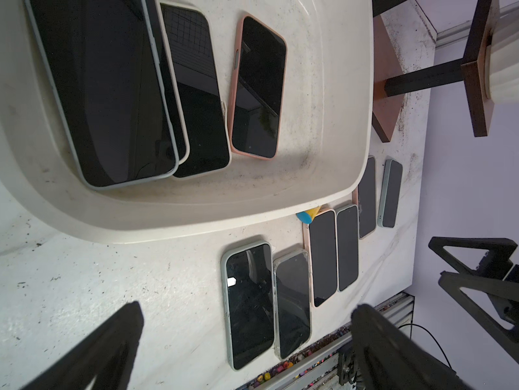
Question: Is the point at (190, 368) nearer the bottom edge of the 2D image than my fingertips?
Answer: yes

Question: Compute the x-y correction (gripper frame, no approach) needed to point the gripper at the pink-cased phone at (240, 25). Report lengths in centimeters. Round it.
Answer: left: 1 centimetre, up: 14 centimetres

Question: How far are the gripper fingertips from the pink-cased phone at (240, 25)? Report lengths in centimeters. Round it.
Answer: ~28 centimetres

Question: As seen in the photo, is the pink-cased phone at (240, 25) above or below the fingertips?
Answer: above

